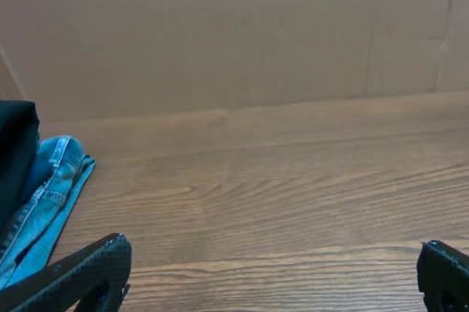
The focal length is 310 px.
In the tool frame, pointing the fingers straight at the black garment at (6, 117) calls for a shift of 0.270 m to the left and 0.037 m down.
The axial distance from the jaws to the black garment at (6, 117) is 0.210 m.
